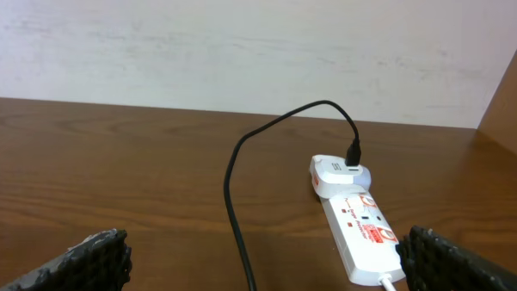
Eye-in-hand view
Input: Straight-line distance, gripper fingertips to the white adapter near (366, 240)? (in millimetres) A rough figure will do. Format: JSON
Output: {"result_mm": 244}
